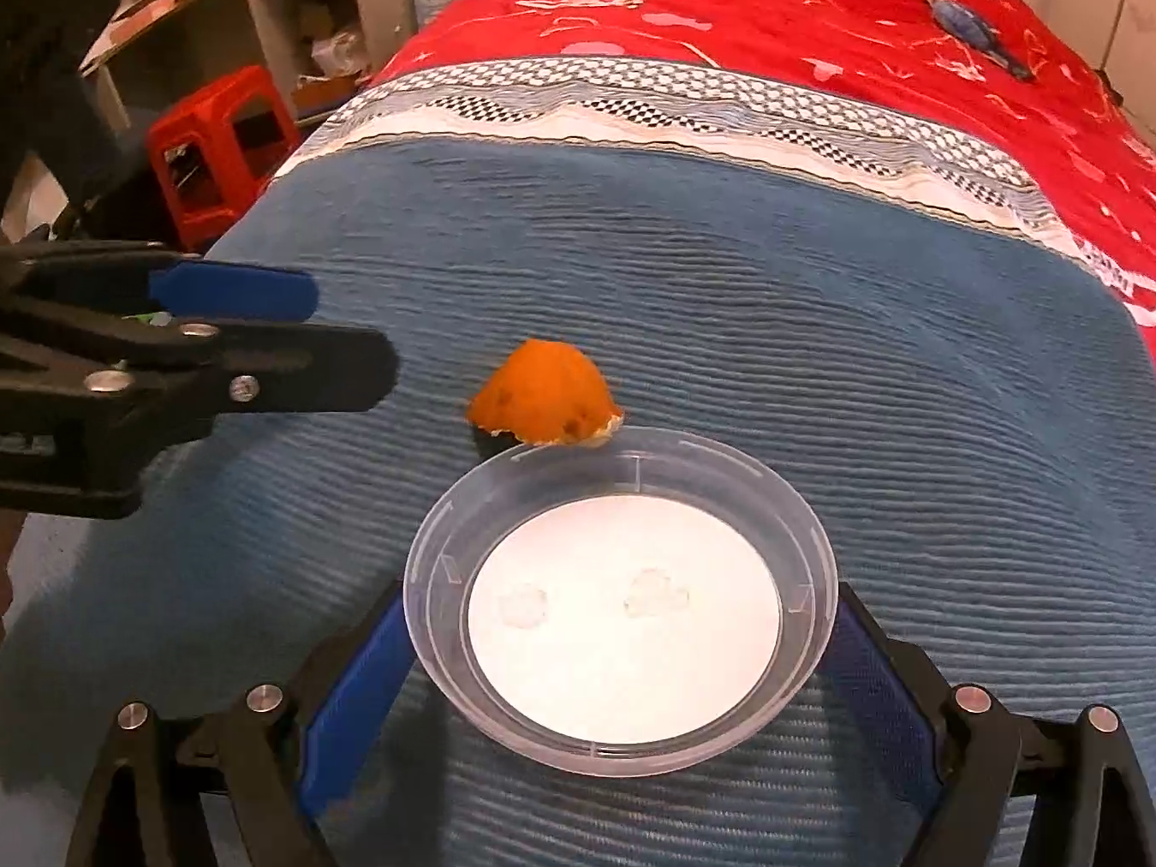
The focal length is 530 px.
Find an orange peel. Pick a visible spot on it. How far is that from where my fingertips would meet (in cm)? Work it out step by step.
Where the fingertips would meet: at (624, 587), depth: about 12.9 cm
Orange peel: at (543, 396), depth: about 14.2 cm
Ahead = object depth - fingertip depth = 14.2 - 12.9 = 1.3 cm
Right of the fingertips: about -2.2 cm
Down from the fingertips: about -4.9 cm
Total distance = sqrt(ahead^2 + right^2 + down^2) = sqrt(1.3^2 + (-2.2)^2 + (-4.9)^2) = 5.5 cm
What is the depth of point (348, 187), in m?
0.261
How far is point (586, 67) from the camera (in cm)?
35.1
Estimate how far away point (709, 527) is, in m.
0.133
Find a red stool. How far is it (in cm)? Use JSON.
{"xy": [222, 147], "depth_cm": 81.5}
